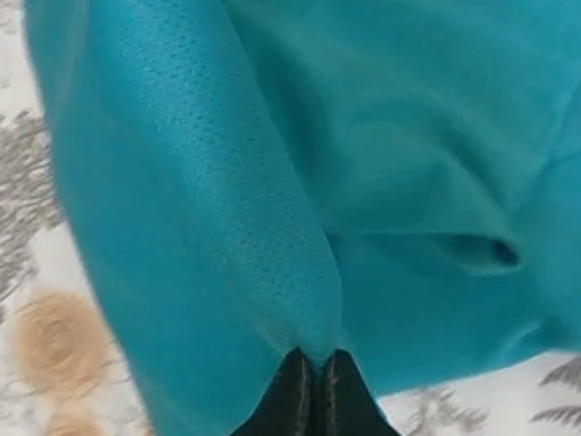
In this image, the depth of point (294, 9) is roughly 0.269 m.
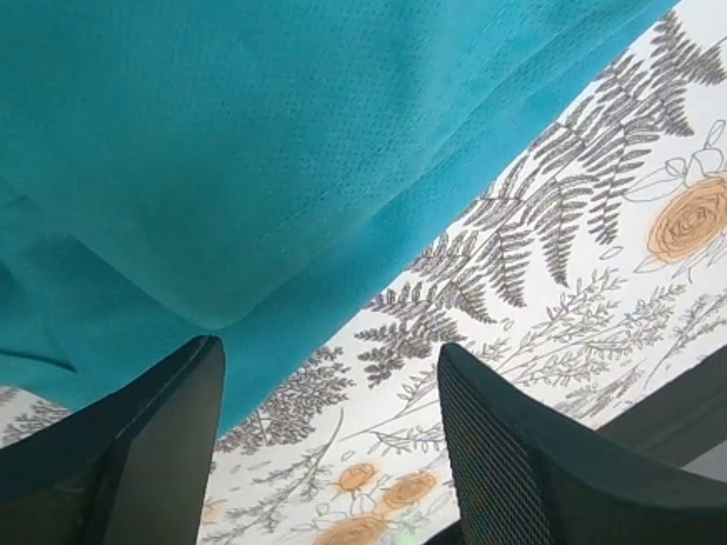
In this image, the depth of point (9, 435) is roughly 0.197 m.
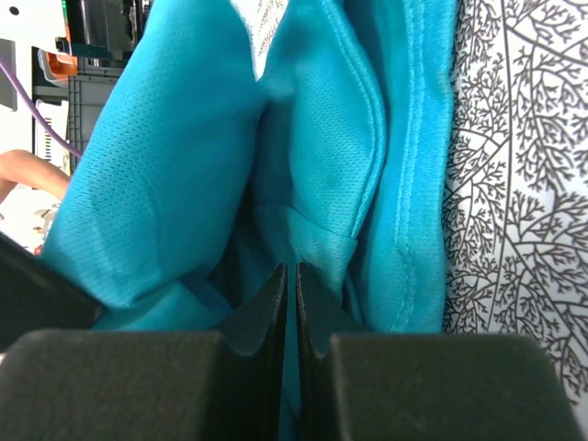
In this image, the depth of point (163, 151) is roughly 0.108 m.
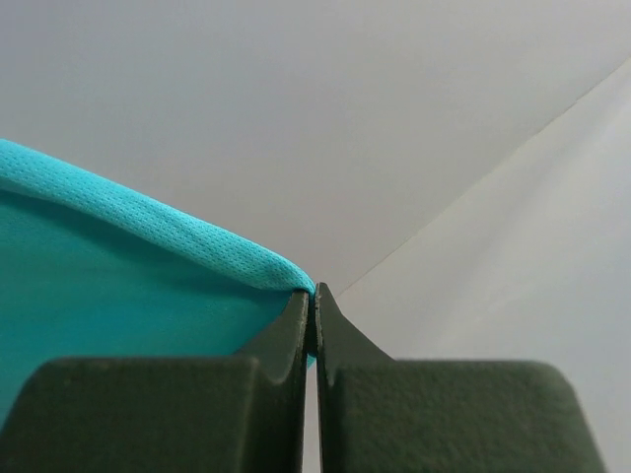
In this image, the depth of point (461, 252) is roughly 0.585 m.
